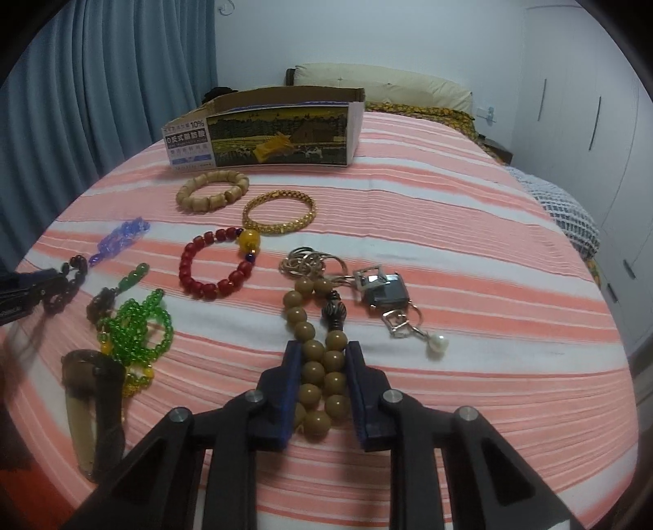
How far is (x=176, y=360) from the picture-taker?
0.120 meters

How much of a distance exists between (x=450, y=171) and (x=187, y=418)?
386 millimetres

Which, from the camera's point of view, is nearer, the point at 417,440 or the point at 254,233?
the point at 417,440

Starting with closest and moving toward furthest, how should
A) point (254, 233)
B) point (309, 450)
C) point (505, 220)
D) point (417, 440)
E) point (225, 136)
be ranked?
point (417, 440) < point (309, 450) < point (254, 233) < point (505, 220) < point (225, 136)

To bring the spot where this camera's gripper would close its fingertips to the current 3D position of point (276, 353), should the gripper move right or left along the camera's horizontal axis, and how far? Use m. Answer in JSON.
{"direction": "left", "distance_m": 0.025}

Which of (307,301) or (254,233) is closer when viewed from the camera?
(307,301)

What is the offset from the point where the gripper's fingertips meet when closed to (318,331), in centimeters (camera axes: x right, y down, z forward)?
(-0.3, -0.9, 0.6)

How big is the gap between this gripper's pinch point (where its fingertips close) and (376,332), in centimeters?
3.0

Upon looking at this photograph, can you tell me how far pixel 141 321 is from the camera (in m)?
0.123

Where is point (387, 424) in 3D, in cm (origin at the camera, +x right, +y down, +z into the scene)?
(2.0, 4.4, 6.6)

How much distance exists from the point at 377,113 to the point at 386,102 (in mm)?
1614

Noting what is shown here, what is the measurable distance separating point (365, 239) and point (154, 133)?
1.904 meters

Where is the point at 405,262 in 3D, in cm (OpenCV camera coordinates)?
(6.0, -1.3, 17.3)

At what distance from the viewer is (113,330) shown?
0.383 feet

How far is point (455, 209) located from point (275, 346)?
22.0 cm

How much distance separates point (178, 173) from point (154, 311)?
11.07 inches

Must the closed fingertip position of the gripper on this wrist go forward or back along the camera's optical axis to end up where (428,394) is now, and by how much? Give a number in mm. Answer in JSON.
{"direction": "back", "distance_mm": 21}

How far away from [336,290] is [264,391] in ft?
0.288

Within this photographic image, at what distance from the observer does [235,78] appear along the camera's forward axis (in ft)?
6.021

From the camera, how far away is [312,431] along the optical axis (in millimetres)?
95

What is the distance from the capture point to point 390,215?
0.215 m

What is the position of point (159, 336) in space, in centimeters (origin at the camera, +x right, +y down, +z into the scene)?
(-10.2, 3.4, 13.0)

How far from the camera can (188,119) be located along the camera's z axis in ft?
1.063

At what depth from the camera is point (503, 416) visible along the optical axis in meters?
0.093

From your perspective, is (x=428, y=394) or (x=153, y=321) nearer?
(x=428, y=394)

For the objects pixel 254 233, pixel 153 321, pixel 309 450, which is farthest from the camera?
pixel 254 233

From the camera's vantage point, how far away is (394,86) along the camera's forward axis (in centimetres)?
162.4
